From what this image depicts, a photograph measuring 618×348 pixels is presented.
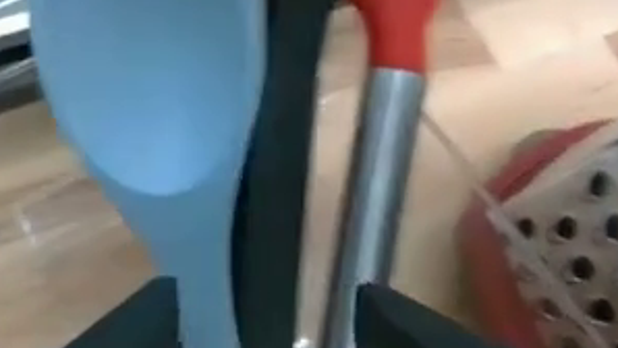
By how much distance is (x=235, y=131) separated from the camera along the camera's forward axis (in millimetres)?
138

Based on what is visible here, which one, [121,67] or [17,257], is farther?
[17,257]

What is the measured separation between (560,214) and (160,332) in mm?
157

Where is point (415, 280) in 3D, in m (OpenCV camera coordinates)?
(0.037, 0.038, 0.249)

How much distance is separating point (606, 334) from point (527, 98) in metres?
0.12

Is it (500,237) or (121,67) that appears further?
(500,237)

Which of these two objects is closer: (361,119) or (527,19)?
(361,119)

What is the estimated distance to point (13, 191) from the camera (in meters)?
0.23

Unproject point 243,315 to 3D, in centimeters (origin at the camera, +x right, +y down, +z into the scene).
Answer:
(-1.5, 3.1, 14.7)

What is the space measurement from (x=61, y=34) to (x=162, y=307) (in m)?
0.08

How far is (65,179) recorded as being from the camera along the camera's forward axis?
23.5 cm

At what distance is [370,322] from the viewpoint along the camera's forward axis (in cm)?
10.0

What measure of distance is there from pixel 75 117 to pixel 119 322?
0.229ft

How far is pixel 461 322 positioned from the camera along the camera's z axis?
247 mm

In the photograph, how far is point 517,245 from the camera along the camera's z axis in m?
0.23

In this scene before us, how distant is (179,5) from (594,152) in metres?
0.13

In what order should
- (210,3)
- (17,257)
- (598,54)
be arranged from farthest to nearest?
(598,54), (17,257), (210,3)

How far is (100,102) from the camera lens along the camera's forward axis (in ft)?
0.46

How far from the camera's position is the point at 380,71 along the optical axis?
6.50 inches

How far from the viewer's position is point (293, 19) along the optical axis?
0.15 metres

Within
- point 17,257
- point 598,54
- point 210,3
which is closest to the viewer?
point 210,3

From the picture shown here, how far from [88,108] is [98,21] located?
19 mm

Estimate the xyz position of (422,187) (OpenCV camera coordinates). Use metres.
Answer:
(0.042, 0.005, 0.265)
